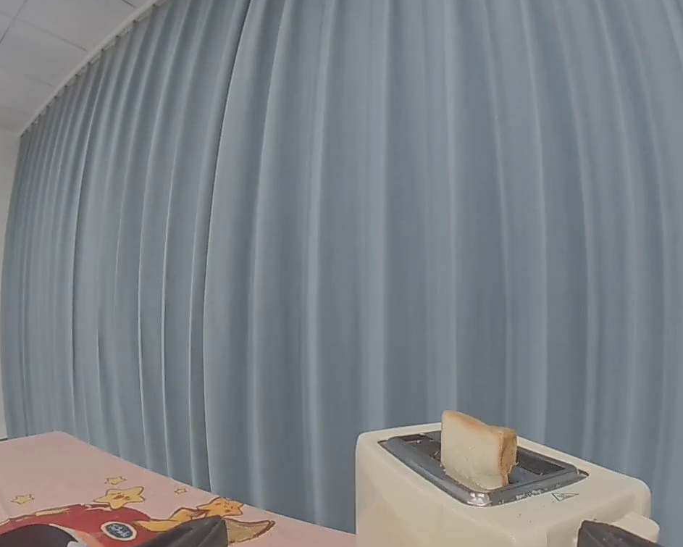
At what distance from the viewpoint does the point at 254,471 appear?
107.0 centimetres

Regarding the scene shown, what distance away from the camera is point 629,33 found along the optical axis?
708mm

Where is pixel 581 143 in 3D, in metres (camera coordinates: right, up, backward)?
(0.541, 0.325, -0.762)

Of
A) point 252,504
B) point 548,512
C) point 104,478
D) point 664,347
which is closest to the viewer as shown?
point 548,512

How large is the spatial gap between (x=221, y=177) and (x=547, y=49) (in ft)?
3.406

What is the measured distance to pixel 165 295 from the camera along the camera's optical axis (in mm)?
1361

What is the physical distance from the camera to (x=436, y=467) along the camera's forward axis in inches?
8.69

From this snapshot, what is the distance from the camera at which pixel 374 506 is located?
0.248m

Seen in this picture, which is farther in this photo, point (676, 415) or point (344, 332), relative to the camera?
point (344, 332)

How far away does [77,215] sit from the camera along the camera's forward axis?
1.933m

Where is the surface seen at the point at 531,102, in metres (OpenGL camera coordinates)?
(0.434, 0.426, -0.807)

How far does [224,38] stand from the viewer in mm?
1473

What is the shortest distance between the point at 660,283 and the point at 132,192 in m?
1.928

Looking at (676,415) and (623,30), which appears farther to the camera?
(623,30)

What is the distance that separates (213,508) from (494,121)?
102.5 centimetres

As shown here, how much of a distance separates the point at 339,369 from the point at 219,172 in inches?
30.69

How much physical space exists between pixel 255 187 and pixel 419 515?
119.4 cm

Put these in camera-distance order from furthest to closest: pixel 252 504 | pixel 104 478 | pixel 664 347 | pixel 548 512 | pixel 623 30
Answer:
1. pixel 252 504
2. pixel 623 30
3. pixel 664 347
4. pixel 104 478
5. pixel 548 512

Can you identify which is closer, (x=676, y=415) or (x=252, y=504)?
(x=676, y=415)

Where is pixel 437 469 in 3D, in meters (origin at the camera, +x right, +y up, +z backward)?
(0.060, -0.127, -0.218)

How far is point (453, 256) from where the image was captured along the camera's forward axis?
0.846m

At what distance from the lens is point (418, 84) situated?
3.341ft

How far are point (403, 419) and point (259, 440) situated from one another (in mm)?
472
